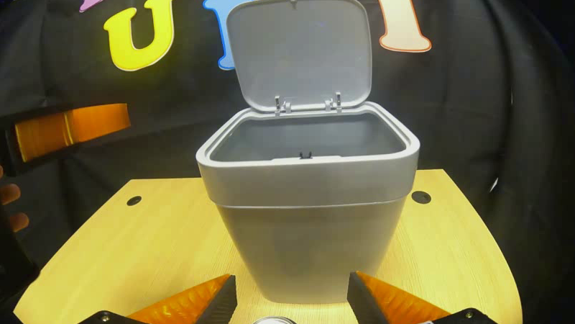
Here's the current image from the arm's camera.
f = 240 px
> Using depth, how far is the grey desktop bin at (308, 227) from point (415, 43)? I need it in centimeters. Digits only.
62.9
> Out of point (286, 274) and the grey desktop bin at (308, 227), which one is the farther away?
point (286, 274)
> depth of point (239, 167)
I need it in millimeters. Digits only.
167
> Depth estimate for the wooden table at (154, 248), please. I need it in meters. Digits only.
0.410
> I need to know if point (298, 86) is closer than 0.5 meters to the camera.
Yes.
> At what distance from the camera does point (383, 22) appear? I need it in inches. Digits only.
18.5
